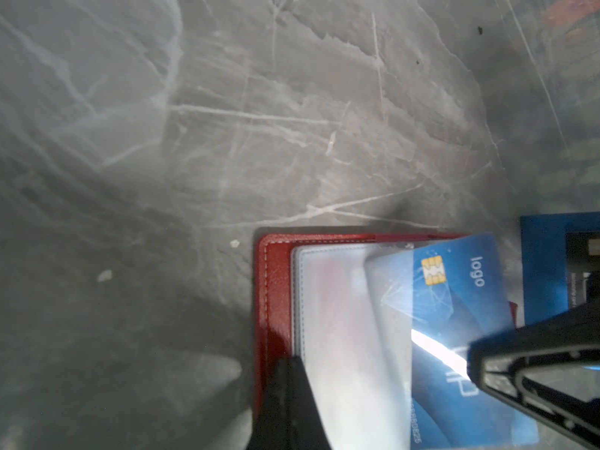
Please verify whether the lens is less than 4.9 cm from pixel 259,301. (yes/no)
no
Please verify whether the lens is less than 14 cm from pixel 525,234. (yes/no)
no
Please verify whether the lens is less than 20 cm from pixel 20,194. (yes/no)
yes
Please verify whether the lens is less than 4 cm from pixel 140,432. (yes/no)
no
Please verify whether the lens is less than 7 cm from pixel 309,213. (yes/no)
no
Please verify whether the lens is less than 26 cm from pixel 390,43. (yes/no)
yes
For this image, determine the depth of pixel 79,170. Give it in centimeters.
6.8 cm
